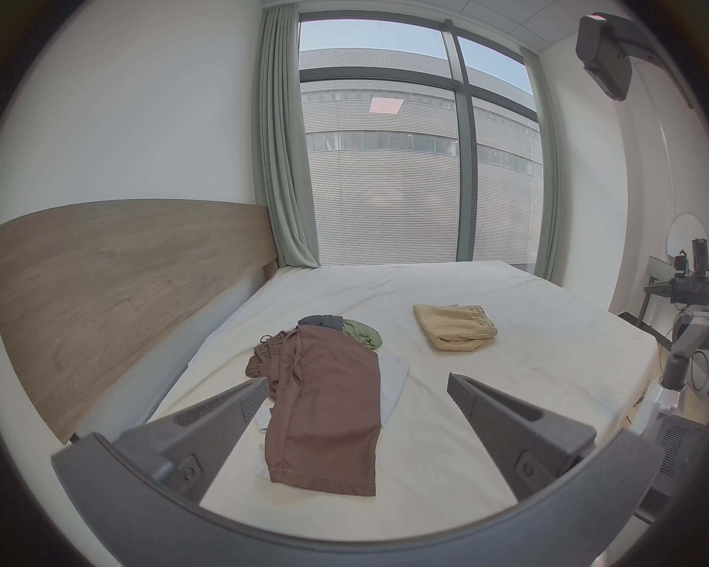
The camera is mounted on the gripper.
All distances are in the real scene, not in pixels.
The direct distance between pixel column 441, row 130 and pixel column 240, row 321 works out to 1.98 m.
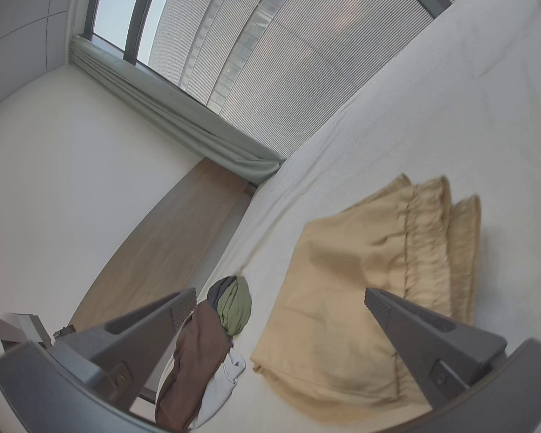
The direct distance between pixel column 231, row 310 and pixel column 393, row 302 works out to 0.39 m.
